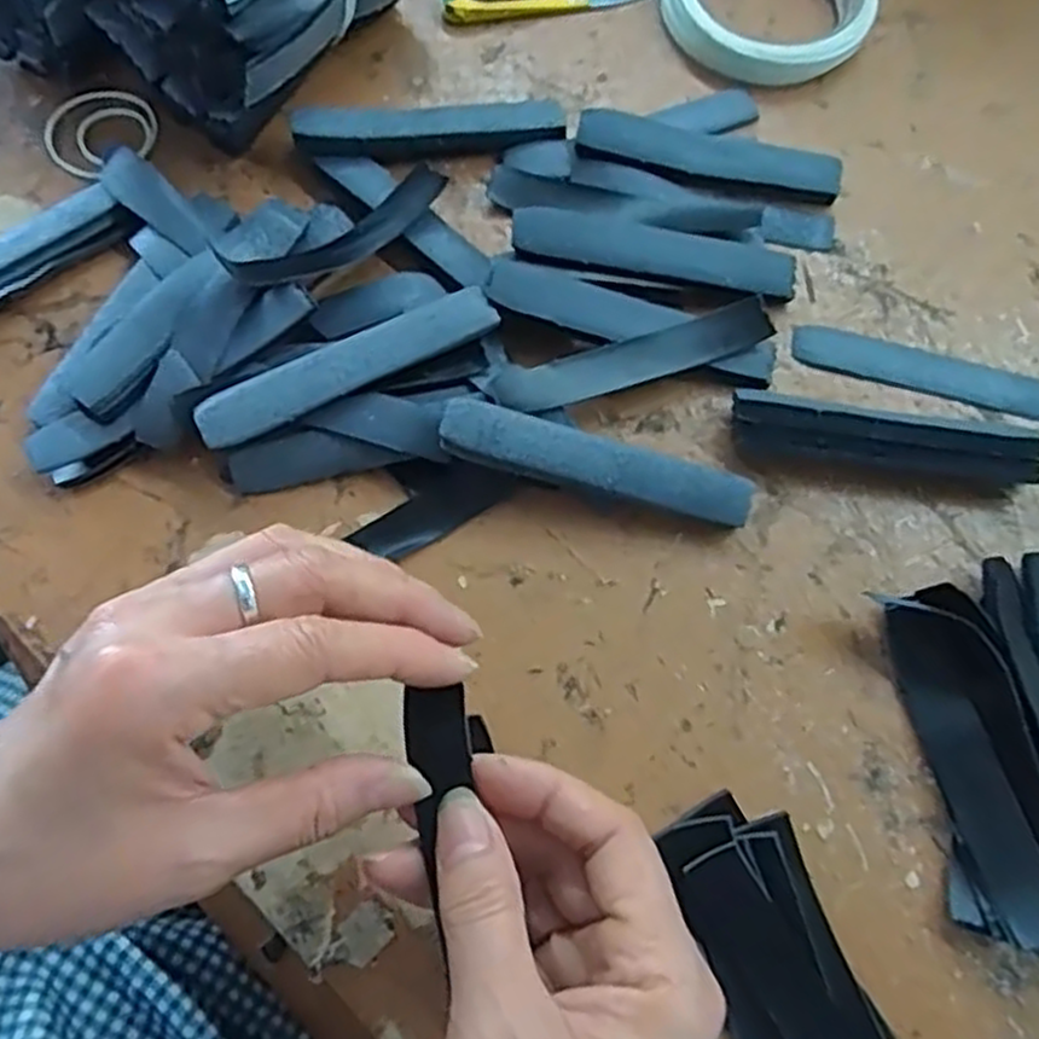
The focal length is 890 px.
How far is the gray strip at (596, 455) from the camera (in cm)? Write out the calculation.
Endpoints: (439, 421), (750, 509)
Real span ≈ 11.8 cm
Apparent span = √((750 - 439)² + (509 - 421)²) = 323 px
Distance = focal length · real span / apparent span = 890 · 11.8 / 323 = 32.5 cm
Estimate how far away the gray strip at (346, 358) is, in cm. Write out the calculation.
Endpoints: (200, 432), (487, 302)
Real span ≈ 11.7 cm
Apparent span = √((487 - 200)² + (432 - 302)²) = 315 px
Distance = focal length · real span / apparent span = 890 · 11.7 / 315 = 33.1 cm
